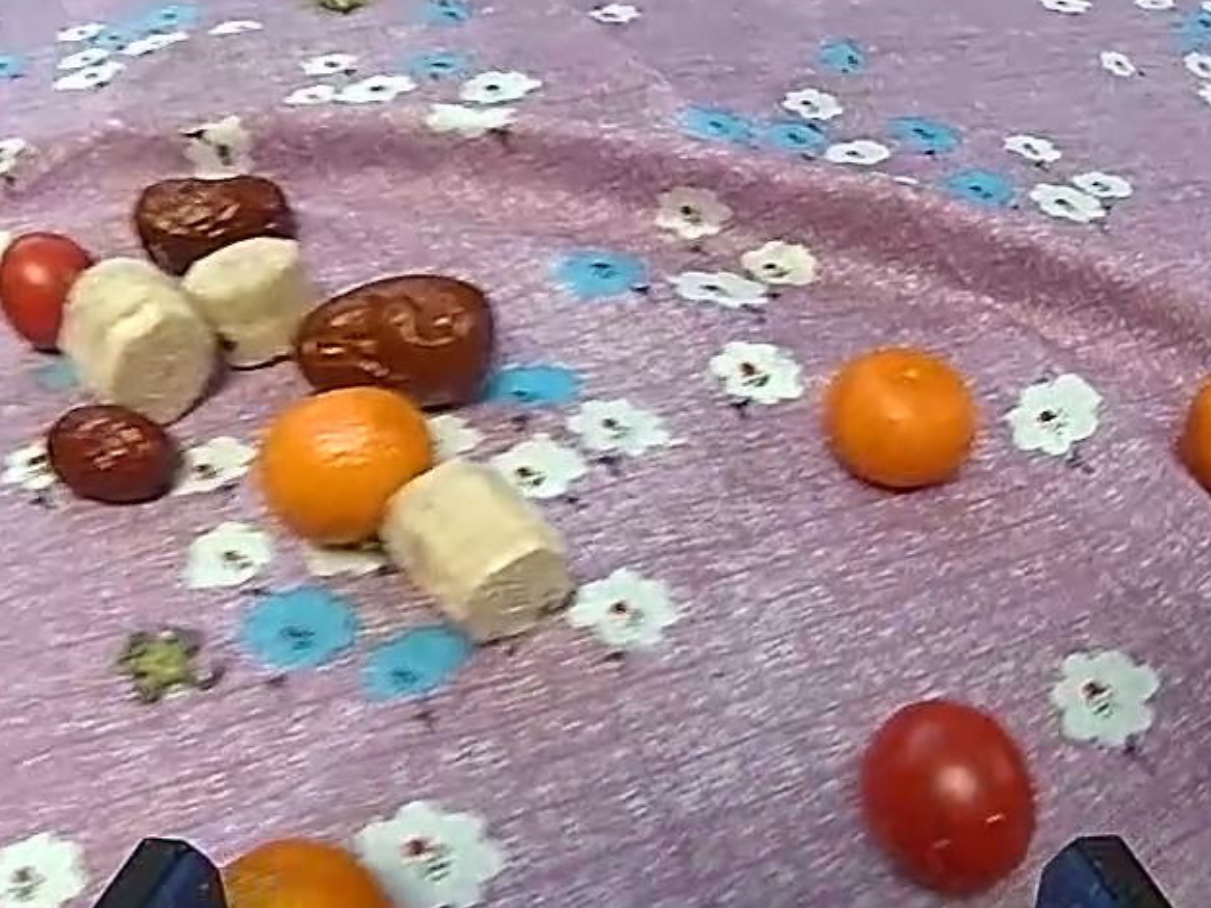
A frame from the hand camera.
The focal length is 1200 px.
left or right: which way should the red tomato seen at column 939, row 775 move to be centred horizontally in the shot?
left
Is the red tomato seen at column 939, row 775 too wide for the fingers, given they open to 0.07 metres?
no
